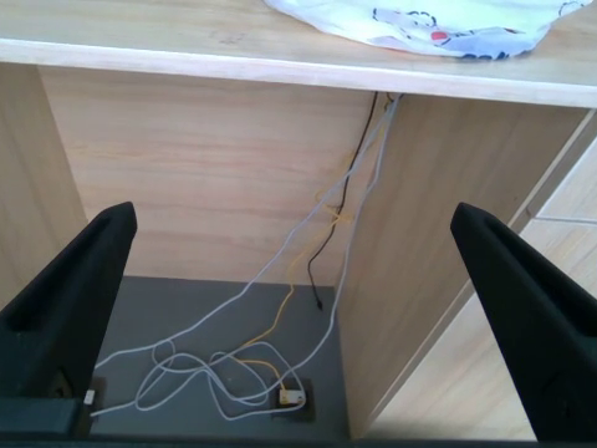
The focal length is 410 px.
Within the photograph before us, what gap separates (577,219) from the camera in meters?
0.497

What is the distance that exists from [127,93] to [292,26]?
24.32 inches

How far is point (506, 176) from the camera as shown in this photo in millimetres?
536

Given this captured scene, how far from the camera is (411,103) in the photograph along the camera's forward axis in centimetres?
84.1

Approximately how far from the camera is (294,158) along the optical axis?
3.372ft

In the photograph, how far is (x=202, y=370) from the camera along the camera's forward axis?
3.788ft

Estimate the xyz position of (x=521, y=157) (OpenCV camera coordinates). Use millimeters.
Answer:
(260, -77, 511)

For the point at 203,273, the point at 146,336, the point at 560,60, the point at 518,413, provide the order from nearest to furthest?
the point at 560,60 < the point at 518,413 < the point at 146,336 < the point at 203,273

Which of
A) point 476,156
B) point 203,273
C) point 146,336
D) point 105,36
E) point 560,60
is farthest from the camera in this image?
point 203,273

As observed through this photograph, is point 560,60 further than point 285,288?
No

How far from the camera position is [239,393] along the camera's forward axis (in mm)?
1132

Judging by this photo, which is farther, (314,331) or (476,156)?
(314,331)

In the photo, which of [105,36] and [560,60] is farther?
[560,60]

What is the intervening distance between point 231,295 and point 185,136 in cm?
55.7

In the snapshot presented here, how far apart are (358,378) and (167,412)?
0.510m

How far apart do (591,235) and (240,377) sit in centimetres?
91.4

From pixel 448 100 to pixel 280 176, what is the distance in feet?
1.549

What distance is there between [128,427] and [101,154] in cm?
69.9

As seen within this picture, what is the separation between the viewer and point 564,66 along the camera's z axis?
0.404m

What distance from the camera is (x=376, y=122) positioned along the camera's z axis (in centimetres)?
94.3

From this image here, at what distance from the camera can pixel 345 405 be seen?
3.790ft

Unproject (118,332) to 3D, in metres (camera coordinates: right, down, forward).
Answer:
(-0.526, 0.320, 1.198)

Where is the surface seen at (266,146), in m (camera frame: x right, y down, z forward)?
(-0.074, -0.185, 1.002)
